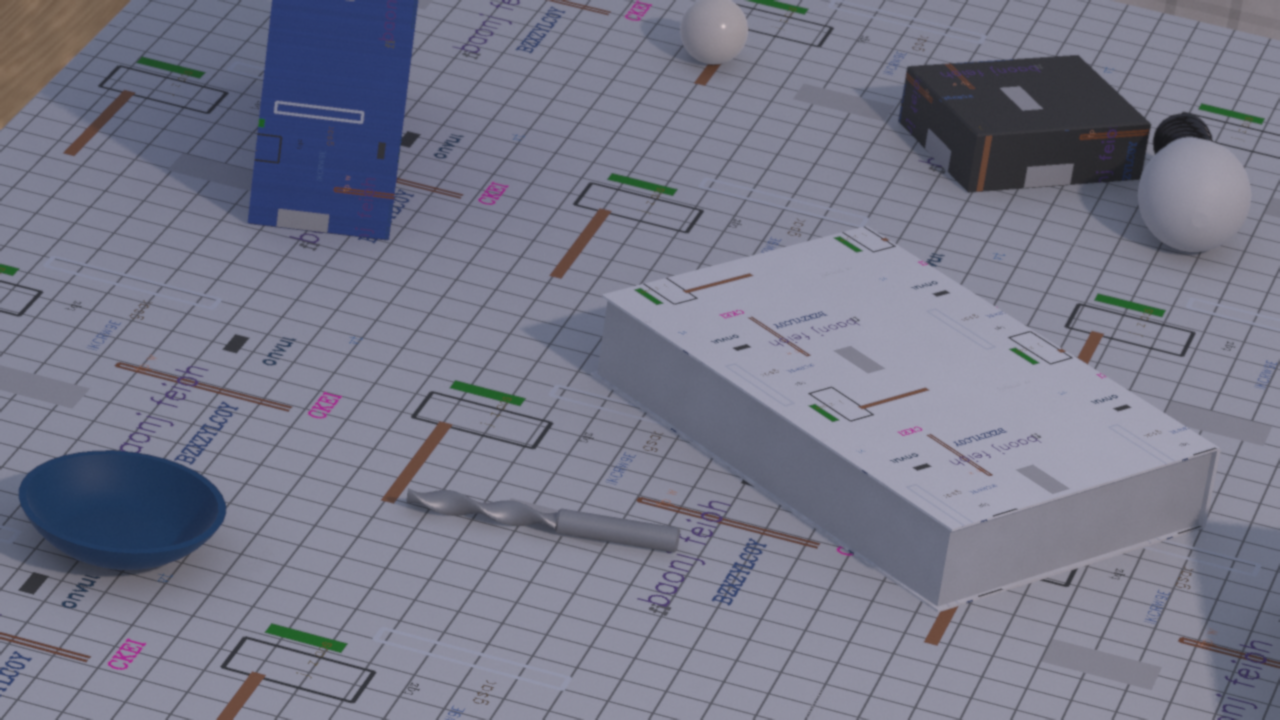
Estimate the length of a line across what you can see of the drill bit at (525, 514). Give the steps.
True span: about 10.2 cm
Edge pixels: (407, 495), (678, 540)
Span in pixels = sqrt((678 - 407)^2 + (540 - 495)^2) = 275 px
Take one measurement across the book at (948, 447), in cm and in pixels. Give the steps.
True span: about 21.5 cm
Edge pixels: (675, 276), (1118, 554)
Span in pixels = sqrt((1118 - 675)^2 + (554 - 276)^2) = 523 px
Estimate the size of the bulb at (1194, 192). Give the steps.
True span: about 4.9 cm
Edge pixels: (1178, 249), (1211, 137)
Span in pixels = sqrt((1211 - 1178)^2 + (249 - 137)^2) = 117 px
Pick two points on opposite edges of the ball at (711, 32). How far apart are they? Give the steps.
True span: about 2.9 cm
Edge pixels: (680, 32), (747, 32)
Span in pixels = 747 - 680 = 67 px
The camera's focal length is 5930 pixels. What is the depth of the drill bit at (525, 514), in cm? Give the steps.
Distance = focal length * true span / span in pixels = 5930 * 10.2 / 275 = 219.9 cm
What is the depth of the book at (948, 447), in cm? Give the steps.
Distance = focal length * true span / span in pixels = 5930 * 21.5 / 523 = 243.8 cm
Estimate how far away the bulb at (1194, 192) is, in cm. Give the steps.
Distance = focal length * true span / span in pixels = 5930 * 4.9 / 117 = 248.4 cm
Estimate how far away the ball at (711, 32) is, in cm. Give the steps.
Distance = focal length * true span / span in pixels = 5930 * 2.9 / 67 = 256.7 cm
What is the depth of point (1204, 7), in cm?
289.6
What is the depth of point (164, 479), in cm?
218.7
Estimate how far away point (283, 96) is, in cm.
238.5
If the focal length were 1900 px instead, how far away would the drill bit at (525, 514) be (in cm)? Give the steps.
Distance = focal length * true span / span in pixels = 1900 * 10.2 / 275 = 70.5 cm
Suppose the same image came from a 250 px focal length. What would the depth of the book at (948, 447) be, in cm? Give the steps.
Distance = focal length * true span / span in pixels = 250 * 21.5 / 523 = 10.3 cm
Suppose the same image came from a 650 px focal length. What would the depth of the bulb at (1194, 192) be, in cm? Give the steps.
Distance = focal length * true span / span in pixels = 650 * 4.9 / 117 = 27.2 cm
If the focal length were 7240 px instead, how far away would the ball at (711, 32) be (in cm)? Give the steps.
Distance = focal length * true span / span in pixels = 7240 * 2.9 / 67 = 313.4 cm
